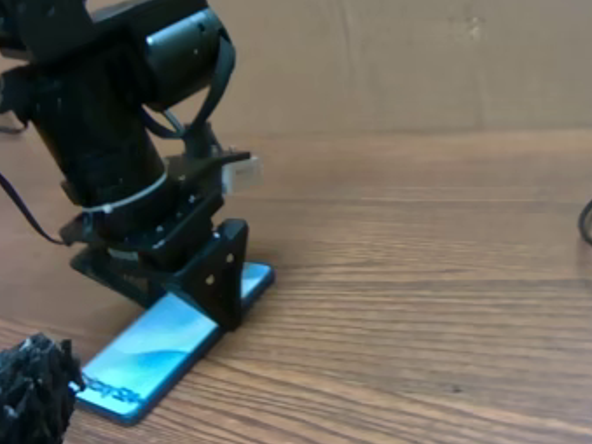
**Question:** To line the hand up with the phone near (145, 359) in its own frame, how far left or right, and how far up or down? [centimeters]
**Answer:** Left 15 centimeters, then down 21 centimeters

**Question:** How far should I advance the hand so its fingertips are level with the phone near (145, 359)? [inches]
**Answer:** 9 inches

